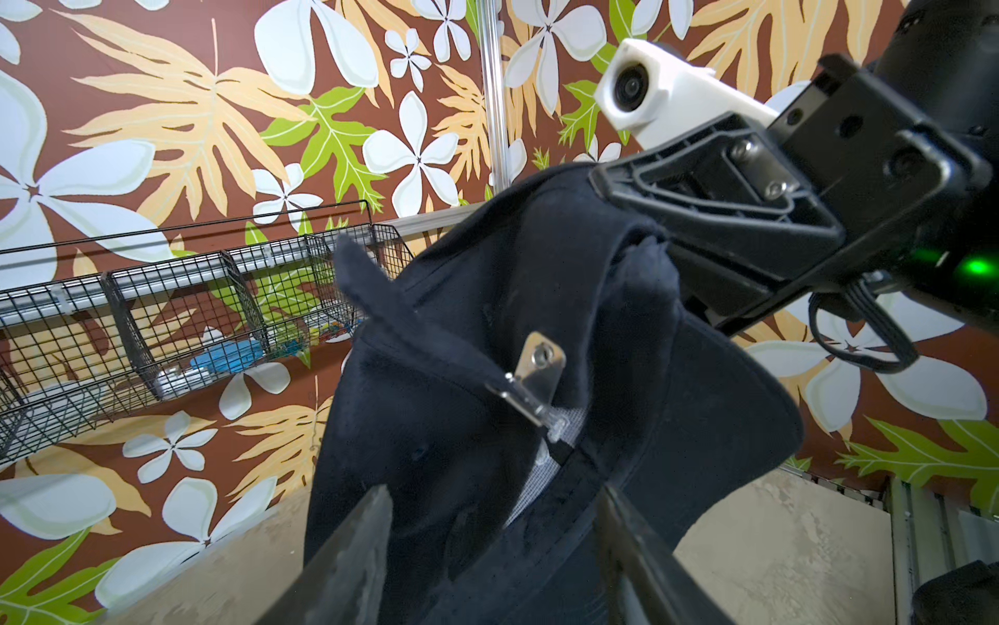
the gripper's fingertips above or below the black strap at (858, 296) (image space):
below
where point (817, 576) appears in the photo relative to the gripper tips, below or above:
below
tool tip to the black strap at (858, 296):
161 mm
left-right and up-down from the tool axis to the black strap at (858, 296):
145 mm to the right / 29 mm up
